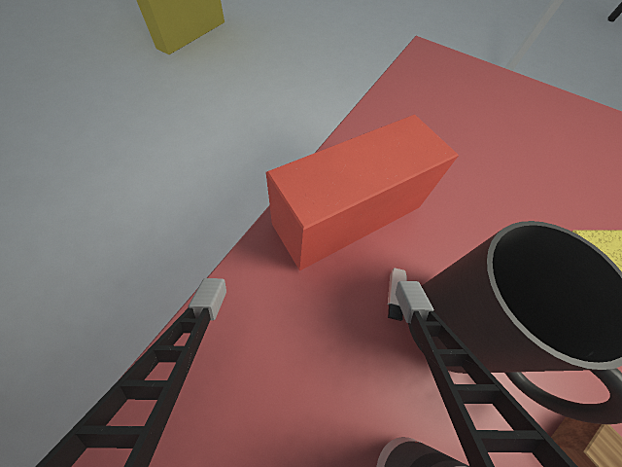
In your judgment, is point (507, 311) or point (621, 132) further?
point (621, 132)

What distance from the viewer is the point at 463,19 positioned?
6.517ft

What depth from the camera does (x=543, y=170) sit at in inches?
13.37

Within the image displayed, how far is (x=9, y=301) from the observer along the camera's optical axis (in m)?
0.85

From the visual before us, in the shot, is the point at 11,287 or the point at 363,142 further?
the point at 11,287

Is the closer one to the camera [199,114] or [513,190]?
[513,190]

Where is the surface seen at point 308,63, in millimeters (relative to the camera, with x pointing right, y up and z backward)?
(-14, 1007, -1586)

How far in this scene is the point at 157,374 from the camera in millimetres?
206

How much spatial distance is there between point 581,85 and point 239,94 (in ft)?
6.89

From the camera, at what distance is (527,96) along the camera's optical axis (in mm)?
414

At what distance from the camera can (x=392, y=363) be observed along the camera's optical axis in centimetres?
22.1

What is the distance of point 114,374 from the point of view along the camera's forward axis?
0.78 meters

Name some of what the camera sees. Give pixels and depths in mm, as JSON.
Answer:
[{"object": "mug", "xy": [546, 302], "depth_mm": 189}, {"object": "USB stick", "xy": [392, 300], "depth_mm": 239}, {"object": "block", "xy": [355, 188], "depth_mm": 201}]

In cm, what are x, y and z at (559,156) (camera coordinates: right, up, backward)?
(33.0, 10.3, -35.4)

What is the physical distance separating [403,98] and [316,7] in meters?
2.10

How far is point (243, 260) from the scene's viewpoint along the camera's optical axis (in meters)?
0.26

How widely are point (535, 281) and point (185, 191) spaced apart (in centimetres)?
114.9

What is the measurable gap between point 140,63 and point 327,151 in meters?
1.81
